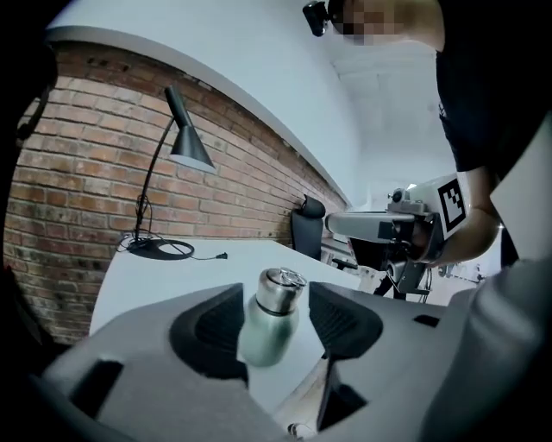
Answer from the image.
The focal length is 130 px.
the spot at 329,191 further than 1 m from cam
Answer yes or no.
yes
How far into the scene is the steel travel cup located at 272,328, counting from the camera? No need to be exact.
0.11 m
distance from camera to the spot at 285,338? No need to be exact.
0.12 m
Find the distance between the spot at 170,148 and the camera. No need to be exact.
0.38 m
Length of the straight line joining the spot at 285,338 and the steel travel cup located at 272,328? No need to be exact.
0.03 m
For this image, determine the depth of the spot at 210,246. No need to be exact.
0.51 m
